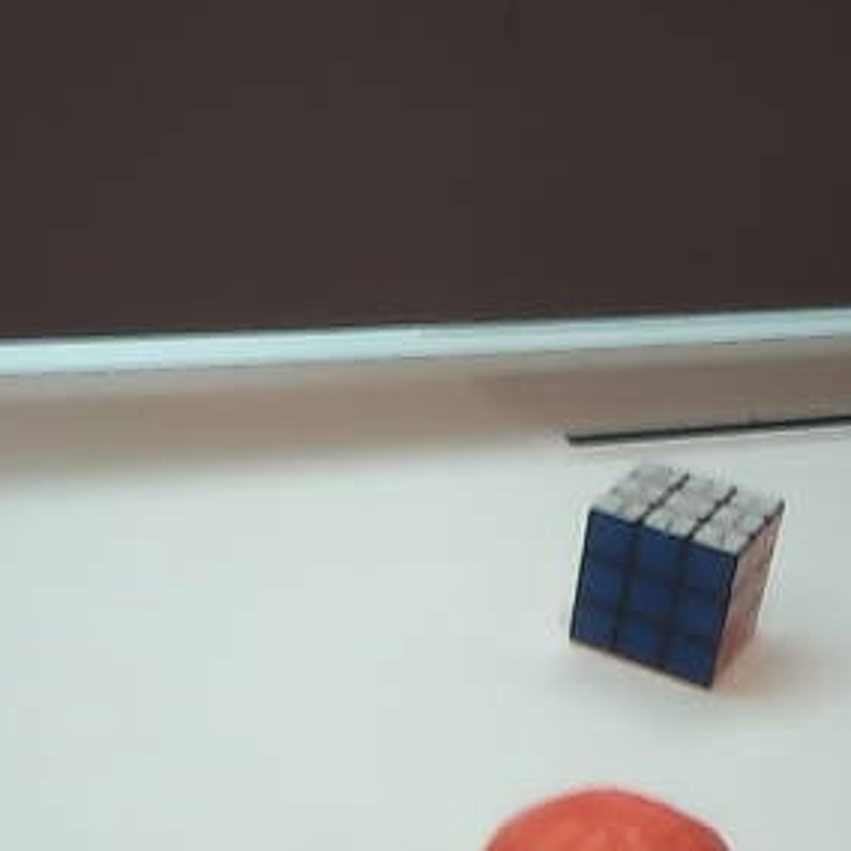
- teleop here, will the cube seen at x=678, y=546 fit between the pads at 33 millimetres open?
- No.
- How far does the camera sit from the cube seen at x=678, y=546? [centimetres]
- 48.1 centimetres.
